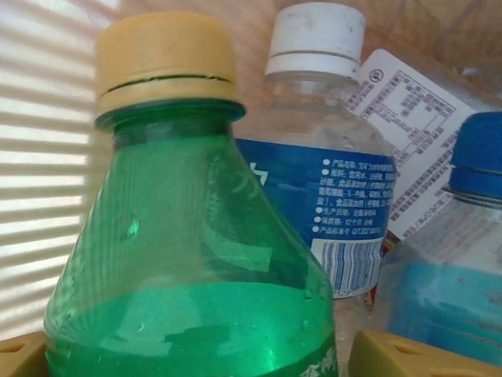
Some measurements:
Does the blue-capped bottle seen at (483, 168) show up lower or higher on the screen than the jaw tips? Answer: higher
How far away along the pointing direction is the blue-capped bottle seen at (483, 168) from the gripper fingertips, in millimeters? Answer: 26 mm
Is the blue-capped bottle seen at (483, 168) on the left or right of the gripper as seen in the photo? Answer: right
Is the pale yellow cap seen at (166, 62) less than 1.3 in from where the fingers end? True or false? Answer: false
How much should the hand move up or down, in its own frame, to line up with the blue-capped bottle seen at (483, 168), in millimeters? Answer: up by 38 mm
